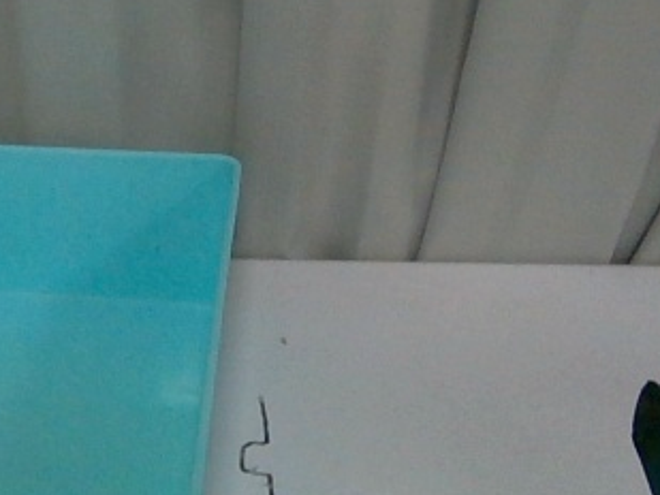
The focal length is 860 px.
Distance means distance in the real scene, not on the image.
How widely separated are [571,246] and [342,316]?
0.542 feet

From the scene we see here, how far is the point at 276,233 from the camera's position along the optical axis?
558 mm

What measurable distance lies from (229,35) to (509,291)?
0.812ft

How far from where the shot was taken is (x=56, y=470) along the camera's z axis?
1.327ft

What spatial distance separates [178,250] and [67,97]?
0.112m

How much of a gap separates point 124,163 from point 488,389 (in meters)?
0.238

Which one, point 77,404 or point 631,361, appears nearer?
point 77,404

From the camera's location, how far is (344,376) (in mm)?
489

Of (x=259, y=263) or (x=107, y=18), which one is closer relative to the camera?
(x=107, y=18)

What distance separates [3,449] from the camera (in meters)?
0.412

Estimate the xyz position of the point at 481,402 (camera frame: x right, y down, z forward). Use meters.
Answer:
(0.081, 0.084, 0.487)

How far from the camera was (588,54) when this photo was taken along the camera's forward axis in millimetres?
486

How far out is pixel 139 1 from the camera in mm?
451

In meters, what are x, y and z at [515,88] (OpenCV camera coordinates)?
(0.103, -0.090, 0.497)

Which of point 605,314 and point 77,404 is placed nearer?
point 77,404

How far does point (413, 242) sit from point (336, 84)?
5.32 inches

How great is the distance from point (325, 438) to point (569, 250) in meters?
0.235

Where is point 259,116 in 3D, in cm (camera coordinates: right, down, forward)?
(-4.2, -7.7, 49.6)

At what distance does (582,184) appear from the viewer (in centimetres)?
55.1

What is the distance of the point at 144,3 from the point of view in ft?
1.485

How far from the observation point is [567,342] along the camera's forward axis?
53.9 cm
